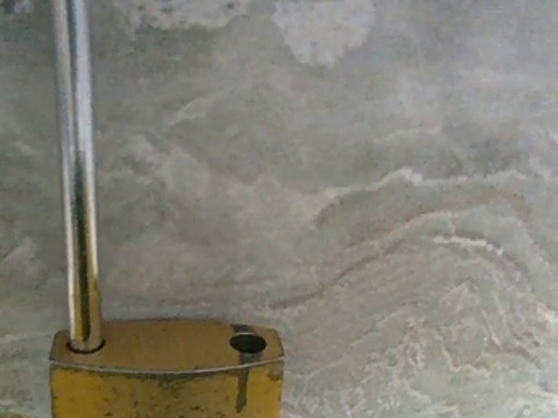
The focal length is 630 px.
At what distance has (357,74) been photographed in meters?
0.078

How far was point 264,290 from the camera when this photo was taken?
0.287 ft

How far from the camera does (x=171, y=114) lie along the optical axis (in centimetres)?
7.5

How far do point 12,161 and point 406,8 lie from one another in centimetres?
5.0

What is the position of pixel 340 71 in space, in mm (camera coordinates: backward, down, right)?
(-78, -17, 7)

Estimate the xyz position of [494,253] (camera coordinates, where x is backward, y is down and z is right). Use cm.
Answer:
(-9.3, 0.7, 3.1)

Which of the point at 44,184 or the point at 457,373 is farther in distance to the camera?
the point at 457,373

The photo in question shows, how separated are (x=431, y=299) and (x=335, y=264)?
0.017 m

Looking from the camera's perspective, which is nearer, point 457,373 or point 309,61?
point 309,61

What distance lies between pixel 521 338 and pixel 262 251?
46mm

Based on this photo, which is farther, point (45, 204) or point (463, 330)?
point (463, 330)

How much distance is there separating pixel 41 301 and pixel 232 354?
26 millimetres

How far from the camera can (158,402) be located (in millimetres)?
76

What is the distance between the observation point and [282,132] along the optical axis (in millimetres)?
79

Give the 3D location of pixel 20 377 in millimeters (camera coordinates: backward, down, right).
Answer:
(-84, 24, -36)

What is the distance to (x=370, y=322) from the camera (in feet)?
0.307

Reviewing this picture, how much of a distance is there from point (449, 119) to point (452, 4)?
14mm

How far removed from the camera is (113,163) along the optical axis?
0.076 meters

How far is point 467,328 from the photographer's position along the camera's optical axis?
0.321 ft

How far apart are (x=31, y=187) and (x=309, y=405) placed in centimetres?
5.4

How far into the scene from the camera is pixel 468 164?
87mm
